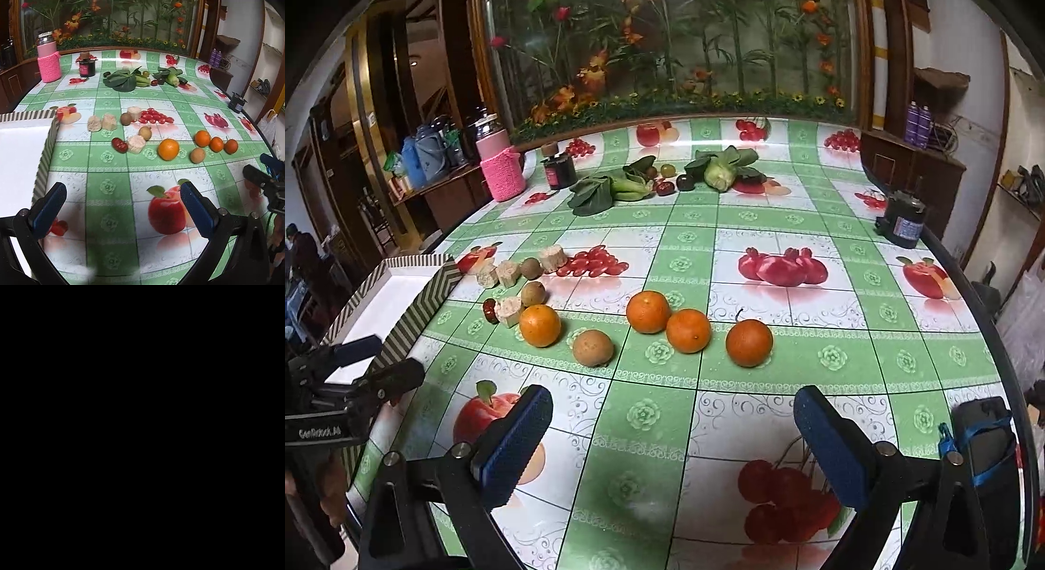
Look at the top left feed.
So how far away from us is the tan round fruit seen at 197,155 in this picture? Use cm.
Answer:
Its depth is about 21.1 cm.
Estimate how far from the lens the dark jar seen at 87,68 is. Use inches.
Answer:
It's roughly 14.7 in from the lens.
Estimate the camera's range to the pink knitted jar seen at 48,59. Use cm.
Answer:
It's roughly 29.5 cm from the lens.
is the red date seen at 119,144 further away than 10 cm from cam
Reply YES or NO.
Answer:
YES
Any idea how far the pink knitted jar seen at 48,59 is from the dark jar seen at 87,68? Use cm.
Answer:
Close to 14.0 cm.
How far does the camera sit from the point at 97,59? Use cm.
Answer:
Roughly 48.2 cm.
